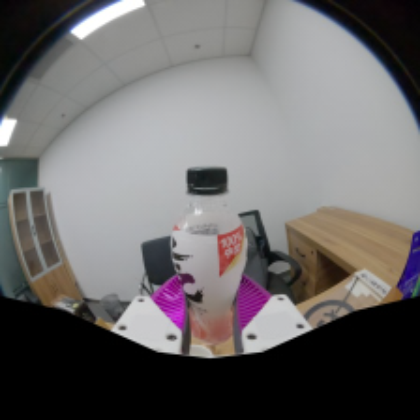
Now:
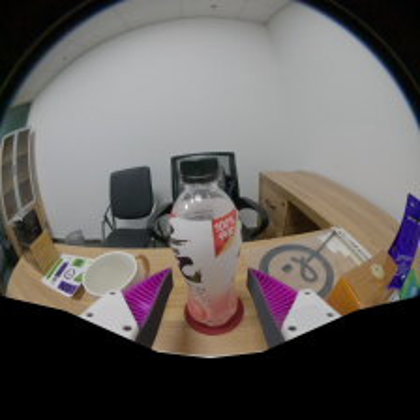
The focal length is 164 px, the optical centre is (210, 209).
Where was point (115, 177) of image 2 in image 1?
[147, 246]
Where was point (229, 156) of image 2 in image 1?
[254, 215]
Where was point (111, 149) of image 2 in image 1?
[137, 218]
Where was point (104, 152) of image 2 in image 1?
[130, 221]
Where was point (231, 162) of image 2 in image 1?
[257, 220]
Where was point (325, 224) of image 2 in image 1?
[351, 269]
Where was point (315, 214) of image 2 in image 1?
[342, 261]
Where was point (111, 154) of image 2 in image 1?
[138, 223]
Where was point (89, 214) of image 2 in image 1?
[122, 279]
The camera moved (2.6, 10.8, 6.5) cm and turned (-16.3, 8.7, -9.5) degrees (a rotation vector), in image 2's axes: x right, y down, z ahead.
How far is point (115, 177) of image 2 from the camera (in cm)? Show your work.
Same point in image 1: (147, 246)
Lens distortion: too large to triangulate
Depth by eye ≈ 111.3 cm
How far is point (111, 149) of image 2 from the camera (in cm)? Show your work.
Same point in image 1: (137, 218)
Lens distortion: too large to triangulate
Depth by eye ≈ 123.9 cm
